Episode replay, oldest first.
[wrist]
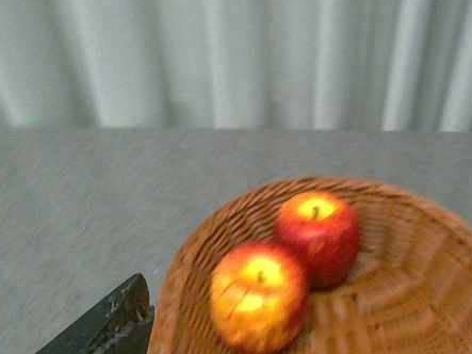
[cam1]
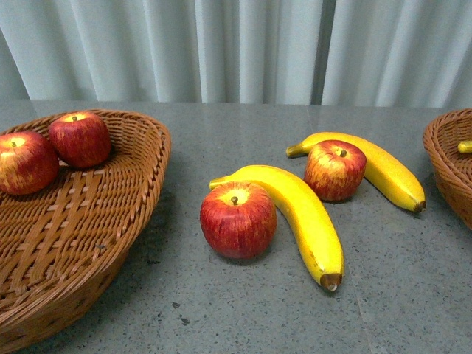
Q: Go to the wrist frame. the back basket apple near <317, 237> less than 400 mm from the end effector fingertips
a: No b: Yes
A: b
